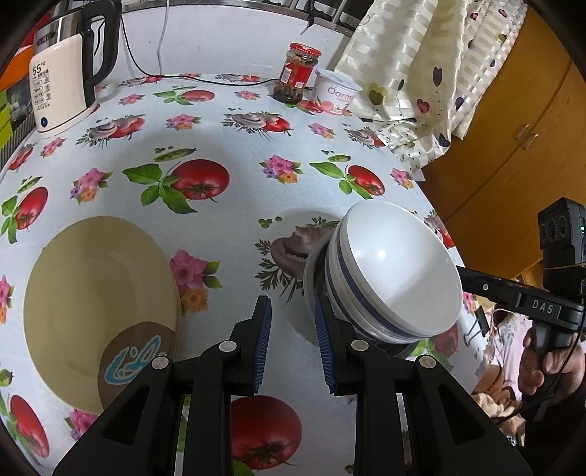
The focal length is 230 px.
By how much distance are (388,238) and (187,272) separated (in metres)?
0.170

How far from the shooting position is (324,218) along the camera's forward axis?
0.839 ft

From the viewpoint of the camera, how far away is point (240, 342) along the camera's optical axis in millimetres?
81

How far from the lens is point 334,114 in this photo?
1.495 feet

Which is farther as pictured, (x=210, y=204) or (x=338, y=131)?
(x=338, y=131)

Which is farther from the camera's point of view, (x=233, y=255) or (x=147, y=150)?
(x=147, y=150)

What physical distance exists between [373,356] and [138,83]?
616mm

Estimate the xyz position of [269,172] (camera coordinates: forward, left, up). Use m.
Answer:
(0.269, 0.027, 0.092)

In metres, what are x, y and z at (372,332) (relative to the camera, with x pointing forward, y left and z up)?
(0.122, -0.048, -0.052)

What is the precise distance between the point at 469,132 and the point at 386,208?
3.231 feet

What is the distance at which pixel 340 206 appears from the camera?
276 millimetres

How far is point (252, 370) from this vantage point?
0.070 metres

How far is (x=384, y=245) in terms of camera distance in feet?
0.580

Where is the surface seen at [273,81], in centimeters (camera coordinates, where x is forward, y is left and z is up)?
(47.6, 4.7, 43.2)

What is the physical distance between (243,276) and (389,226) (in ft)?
0.426

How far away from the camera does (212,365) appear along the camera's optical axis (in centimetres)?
6.6

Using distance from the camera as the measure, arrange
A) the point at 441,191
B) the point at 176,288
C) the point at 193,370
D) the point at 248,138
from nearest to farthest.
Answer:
1. the point at 193,370
2. the point at 176,288
3. the point at 248,138
4. the point at 441,191

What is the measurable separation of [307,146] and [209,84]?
0.958ft

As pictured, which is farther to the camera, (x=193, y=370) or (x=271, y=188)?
(x=271, y=188)

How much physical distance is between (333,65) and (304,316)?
0.756 m

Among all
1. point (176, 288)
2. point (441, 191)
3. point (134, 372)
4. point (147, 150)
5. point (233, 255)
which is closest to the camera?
point (134, 372)

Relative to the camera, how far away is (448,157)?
80.1cm

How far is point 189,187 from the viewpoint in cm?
21.9
